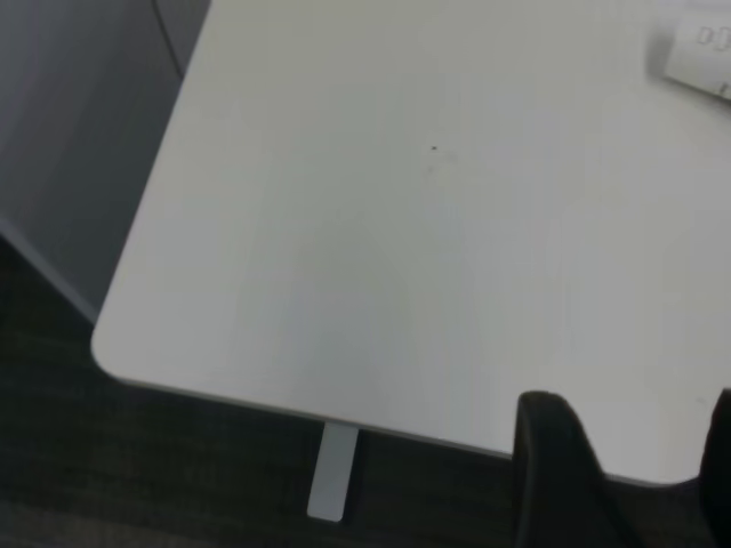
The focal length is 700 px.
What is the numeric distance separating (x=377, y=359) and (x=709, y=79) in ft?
1.151

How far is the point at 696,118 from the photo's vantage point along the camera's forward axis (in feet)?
1.888

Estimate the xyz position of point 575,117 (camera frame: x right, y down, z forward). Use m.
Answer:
(0.166, -0.136, 0.579)

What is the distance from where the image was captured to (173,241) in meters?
0.538

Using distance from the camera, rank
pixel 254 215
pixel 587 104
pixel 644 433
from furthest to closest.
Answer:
1. pixel 587 104
2. pixel 254 215
3. pixel 644 433

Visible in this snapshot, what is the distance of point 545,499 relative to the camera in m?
0.089

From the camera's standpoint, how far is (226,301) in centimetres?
51.5

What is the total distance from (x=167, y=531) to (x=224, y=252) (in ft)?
2.929

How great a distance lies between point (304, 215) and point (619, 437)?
10.93 inches

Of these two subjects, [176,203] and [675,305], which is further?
[176,203]

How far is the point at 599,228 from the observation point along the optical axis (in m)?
0.533

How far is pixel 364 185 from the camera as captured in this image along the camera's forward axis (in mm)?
555

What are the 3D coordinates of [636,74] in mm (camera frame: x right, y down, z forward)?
(222, -176, 596)

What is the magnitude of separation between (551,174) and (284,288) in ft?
0.748

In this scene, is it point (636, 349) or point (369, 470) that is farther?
point (369, 470)

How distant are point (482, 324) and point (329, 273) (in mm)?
119

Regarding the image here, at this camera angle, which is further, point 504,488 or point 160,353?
point 504,488

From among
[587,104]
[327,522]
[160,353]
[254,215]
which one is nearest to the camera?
[160,353]

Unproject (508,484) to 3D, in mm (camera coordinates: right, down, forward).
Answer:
(246, 368, 1275)

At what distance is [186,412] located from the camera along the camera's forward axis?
4.402ft

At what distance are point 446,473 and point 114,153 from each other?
78.4cm

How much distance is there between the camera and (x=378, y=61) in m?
0.609

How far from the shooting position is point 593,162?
1.833ft
